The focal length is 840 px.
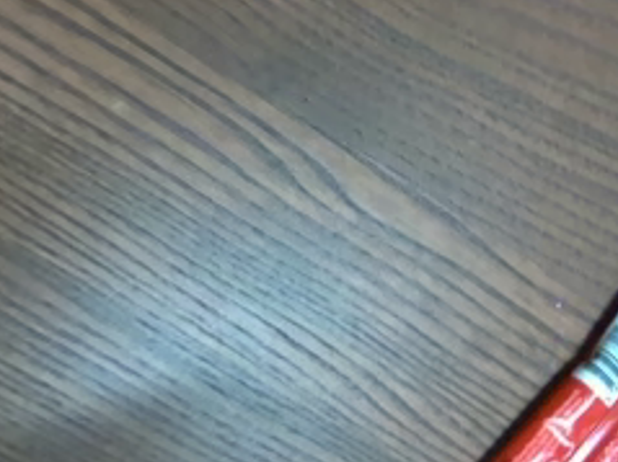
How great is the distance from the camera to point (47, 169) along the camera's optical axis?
0.22 metres

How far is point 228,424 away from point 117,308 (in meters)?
0.04

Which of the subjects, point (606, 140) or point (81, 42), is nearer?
point (81, 42)

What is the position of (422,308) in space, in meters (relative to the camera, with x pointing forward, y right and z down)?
(0.252, 0.033, 0.023)

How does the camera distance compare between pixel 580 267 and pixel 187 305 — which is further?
pixel 580 267

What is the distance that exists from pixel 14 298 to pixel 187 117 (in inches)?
2.71

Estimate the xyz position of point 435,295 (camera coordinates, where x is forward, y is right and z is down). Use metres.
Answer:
(0.254, 0.037, 0.020)

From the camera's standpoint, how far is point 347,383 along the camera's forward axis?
0.24 meters

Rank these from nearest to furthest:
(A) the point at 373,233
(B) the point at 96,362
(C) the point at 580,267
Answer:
(B) the point at 96,362, (A) the point at 373,233, (C) the point at 580,267

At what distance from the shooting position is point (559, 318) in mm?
267

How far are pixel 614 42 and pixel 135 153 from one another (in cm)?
15.8

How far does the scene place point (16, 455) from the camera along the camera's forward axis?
0.21 meters

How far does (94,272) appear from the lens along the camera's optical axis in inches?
8.71

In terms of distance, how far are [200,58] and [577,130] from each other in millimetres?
121

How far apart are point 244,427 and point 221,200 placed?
64mm

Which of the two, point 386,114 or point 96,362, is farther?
point 386,114

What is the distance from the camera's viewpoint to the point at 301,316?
23.9cm

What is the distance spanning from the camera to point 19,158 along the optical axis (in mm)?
218

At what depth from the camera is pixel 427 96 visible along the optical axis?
0.854 feet

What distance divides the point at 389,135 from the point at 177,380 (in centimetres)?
9.5

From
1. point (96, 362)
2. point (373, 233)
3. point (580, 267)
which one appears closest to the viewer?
point (96, 362)

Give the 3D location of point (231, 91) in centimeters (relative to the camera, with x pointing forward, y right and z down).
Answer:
(24.0, -2.3, -3.9)

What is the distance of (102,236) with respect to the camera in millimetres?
223
